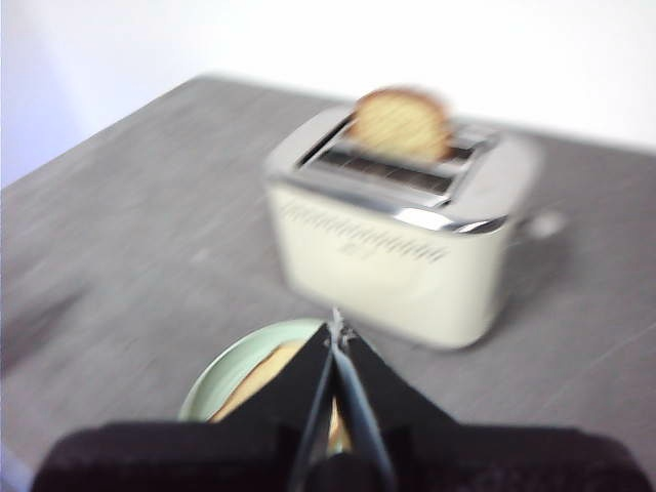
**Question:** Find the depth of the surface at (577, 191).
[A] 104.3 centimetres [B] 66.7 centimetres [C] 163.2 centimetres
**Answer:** [B] 66.7 centimetres

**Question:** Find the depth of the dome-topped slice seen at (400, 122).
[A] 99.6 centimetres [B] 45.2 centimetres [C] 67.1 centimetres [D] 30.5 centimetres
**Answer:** [B] 45.2 centimetres

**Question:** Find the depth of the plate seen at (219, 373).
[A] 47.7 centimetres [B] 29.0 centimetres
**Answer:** [A] 47.7 centimetres

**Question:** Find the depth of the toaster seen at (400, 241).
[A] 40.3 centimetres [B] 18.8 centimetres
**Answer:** [A] 40.3 centimetres

